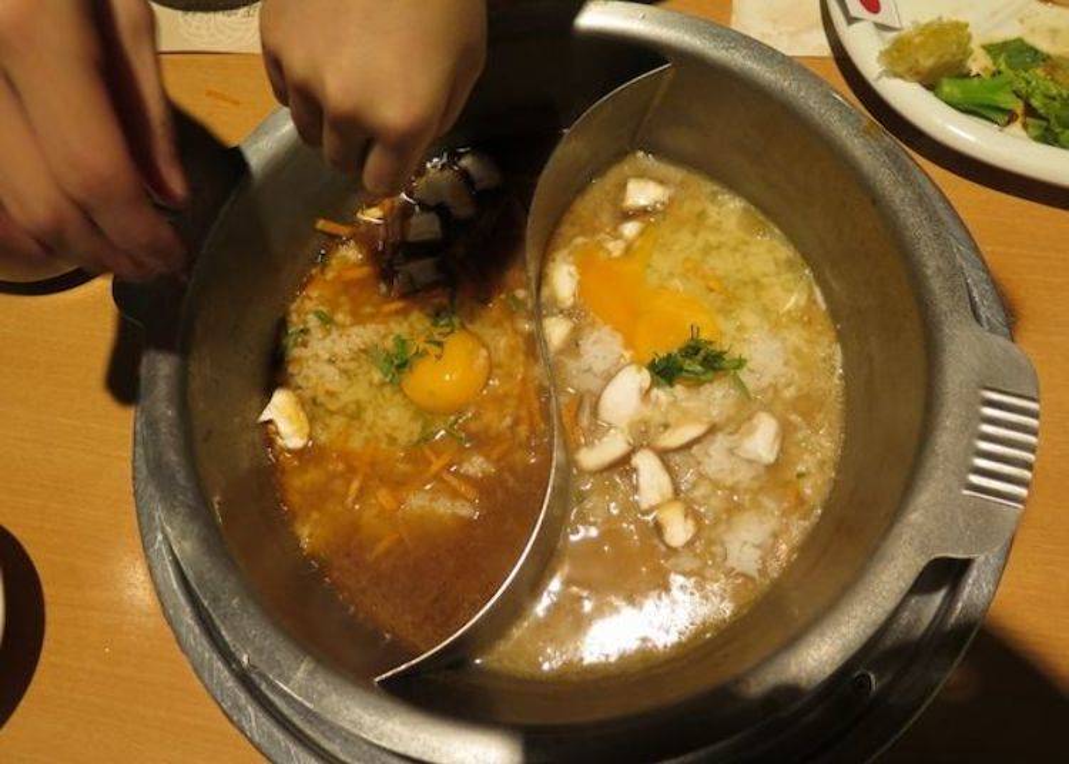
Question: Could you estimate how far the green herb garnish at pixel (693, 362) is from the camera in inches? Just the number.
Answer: 19.4

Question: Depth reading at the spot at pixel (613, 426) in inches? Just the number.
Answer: 19.5

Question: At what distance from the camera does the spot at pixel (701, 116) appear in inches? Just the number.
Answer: 19.8

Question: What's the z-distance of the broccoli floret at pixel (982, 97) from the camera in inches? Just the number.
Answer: 20.2

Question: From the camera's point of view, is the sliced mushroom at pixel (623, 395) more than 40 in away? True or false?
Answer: false

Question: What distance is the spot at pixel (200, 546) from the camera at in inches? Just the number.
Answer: 16.3

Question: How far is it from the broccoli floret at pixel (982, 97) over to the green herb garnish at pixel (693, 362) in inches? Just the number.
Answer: 6.8

